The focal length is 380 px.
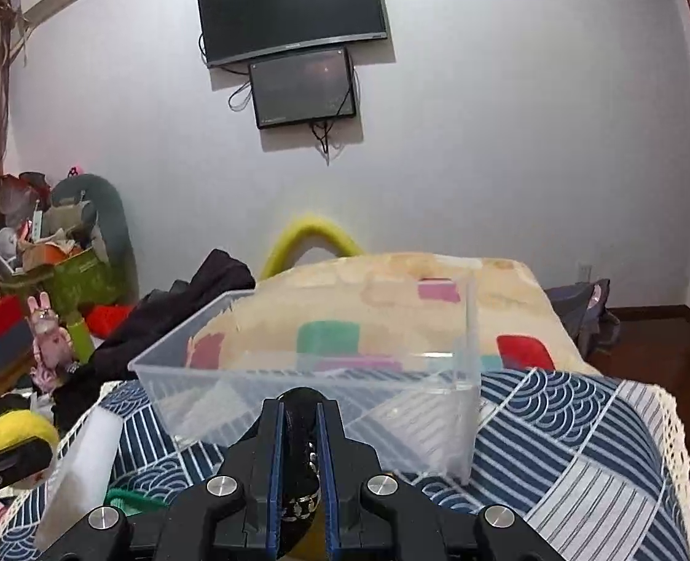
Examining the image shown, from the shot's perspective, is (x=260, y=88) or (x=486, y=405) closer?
(x=486, y=405)

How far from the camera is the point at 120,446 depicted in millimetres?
277

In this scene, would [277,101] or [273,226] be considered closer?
[277,101]

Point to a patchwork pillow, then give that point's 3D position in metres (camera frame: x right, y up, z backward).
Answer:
(398,307), at (0.050, -0.024, -0.352)

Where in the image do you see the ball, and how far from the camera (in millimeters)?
(14, 430), 129 millimeters

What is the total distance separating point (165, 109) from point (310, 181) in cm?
74.5

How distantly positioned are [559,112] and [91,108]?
2.15 meters

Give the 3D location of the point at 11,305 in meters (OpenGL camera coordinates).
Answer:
(-1.059, -0.047, -0.869)

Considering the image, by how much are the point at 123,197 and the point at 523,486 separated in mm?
1914

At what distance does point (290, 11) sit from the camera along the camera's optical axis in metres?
1.22

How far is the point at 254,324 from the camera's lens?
393 millimetres

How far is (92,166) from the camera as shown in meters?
1.54

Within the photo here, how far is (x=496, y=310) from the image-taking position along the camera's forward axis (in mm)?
680

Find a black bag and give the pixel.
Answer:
(300, 504)

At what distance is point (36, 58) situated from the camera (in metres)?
1.31

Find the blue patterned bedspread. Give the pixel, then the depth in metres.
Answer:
[582,467], 0.191 metres

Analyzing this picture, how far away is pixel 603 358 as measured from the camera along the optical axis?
1.35 meters

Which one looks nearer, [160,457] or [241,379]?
[241,379]

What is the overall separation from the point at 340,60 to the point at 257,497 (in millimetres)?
1504

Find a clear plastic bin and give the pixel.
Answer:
(418, 419)

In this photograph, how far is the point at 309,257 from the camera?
1.65m

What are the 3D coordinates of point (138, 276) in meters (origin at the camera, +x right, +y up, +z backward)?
(-1.051, 0.040, -1.747)
